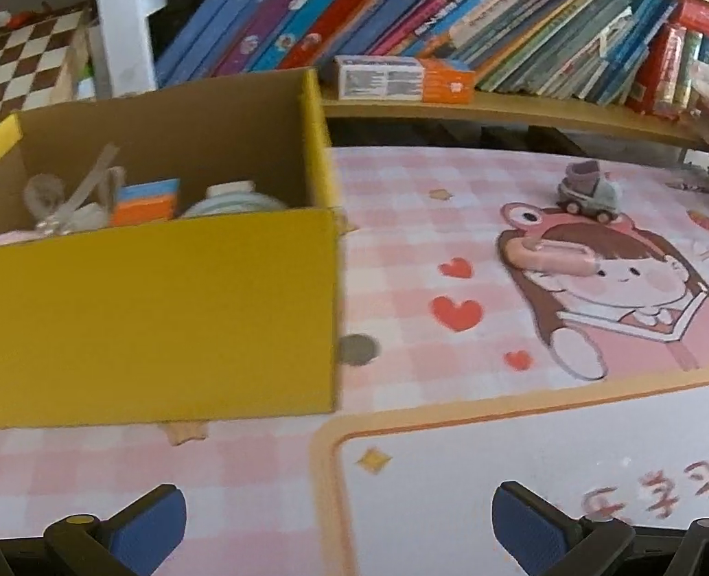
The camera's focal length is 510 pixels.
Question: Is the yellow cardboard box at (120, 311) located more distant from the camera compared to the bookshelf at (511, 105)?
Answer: no

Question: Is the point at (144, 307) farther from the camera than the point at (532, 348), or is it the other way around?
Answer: point at (532, 348)

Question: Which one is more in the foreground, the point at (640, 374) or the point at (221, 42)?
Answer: point at (640, 374)

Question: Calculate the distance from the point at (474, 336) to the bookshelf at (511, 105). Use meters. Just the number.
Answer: 0.371

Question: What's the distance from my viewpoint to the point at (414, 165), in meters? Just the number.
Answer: 0.490

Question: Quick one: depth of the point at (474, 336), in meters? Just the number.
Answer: 0.305

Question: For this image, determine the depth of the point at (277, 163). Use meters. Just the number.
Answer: 0.384

